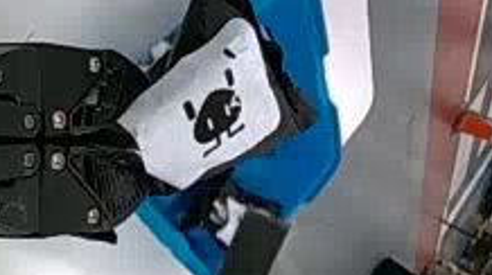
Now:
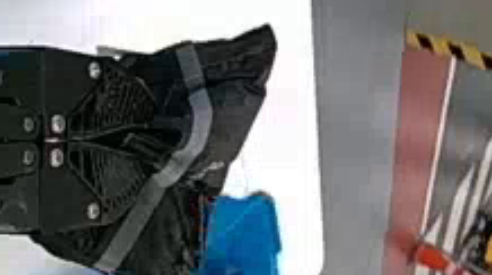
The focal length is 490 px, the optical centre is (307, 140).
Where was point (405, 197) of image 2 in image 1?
[448, 63]
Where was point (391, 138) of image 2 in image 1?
out of view
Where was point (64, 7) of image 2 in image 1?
out of view
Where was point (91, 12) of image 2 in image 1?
out of view
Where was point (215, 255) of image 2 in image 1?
hidden
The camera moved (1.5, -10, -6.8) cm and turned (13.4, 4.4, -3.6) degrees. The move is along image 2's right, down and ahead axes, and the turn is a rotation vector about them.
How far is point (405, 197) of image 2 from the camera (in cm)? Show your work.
Same point in image 1: (448, 63)
Lens distortion: small
With the camera's turn undone = (448, 63) rotated by (-13.4, -4.4, 3.6) degrees = (408, 186)
Shift in y = 186 - 197 = -11 px
Pixels from centre = 186 - 140 = 46 px
Depth = (focal length * move down - pixels from centre * move ahead) / shift = (490 * (-10) - 46 * (-6.8)) / (-11) = (-4900 - (-312.8)) / (-11) = -4587.2 / (-11) = 417.0 cm
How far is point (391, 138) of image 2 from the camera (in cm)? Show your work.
Same point in image 1: out of view, so can't triangulate
Estimated depth ~ 331.4 cm
